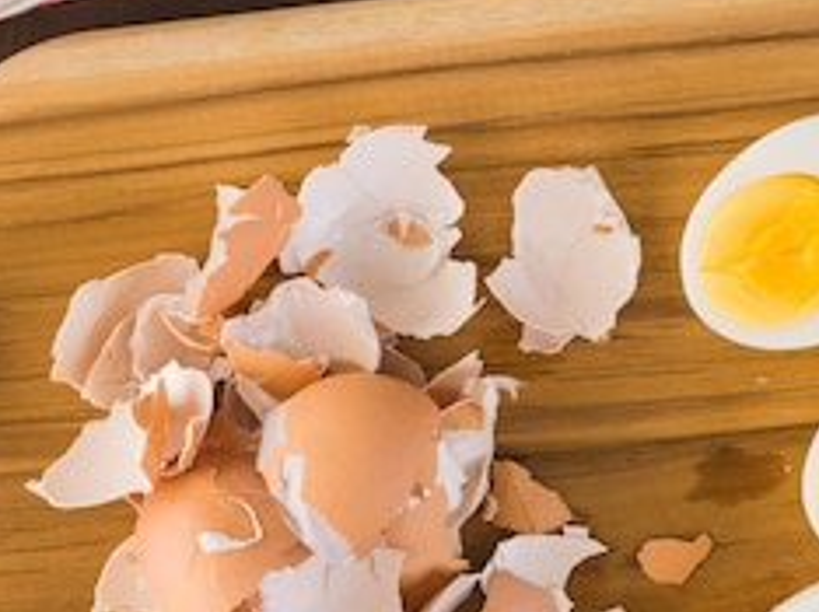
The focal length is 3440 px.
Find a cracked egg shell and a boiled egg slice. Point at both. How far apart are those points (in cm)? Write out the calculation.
Cracked egg shell: pixel (351, 456), depth ≈ 66.4 cm
Boiled egg slice: pixel (817, 232), depth ≈ 69.8 cm
Gap across the image ≈ 10.3 cm
Depth gap = 69.8 − 66.4 = 3.4 cm
Distance = √(gap across the image² + depth gap²) = √(10.3² + 3.4²) = 10.8 cm
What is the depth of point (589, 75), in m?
0.71
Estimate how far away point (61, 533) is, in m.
0.71
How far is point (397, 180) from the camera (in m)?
0.71
